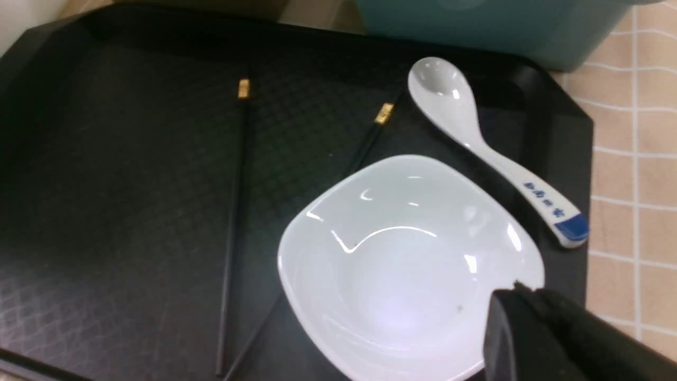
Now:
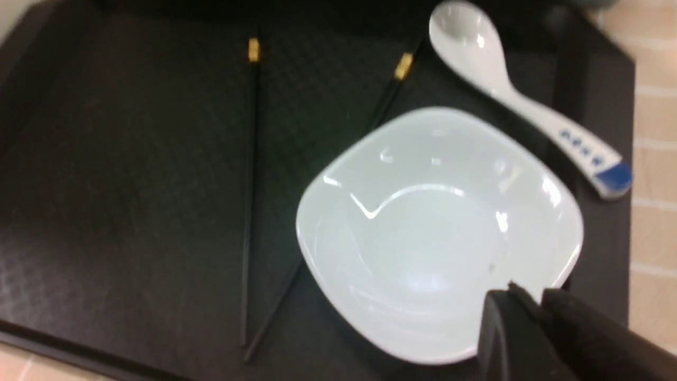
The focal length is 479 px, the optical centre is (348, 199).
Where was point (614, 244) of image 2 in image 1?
[571, 289]
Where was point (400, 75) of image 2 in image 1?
[380, 121]
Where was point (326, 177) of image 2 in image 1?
[308, 212]
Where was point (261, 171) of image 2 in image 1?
[245, 204]
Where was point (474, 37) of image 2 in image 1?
[450, 92]
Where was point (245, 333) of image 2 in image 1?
[221, 362]
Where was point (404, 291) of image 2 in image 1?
[378, 326]
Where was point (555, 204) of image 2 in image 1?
[519, 250]
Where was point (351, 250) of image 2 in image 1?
[329, 284]
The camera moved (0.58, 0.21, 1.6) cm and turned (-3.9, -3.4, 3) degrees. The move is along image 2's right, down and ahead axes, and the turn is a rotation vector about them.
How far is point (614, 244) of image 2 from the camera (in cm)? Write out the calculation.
In image 1: (571, 289)
Lens distortion: small
Corrected for the turn = (571, 289) rotated by (3.9, 3.4, -3) degrees = (608, 245)
Shift in x = 608 - 614 = -6 px, too small to triangulate
Depth by eye ≈ 22.7 cm
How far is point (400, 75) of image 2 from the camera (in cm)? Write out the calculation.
In image 1: (380, 121)
Lens distortion: small
Corrected for the turn = (380, 121) rotated by (3.9, 3.4, -3) degrees = (404, 84)
Shift in y = 84 - 75 = 9 px, too small to triangulate
Depth by eye ≈ 31.5 cm
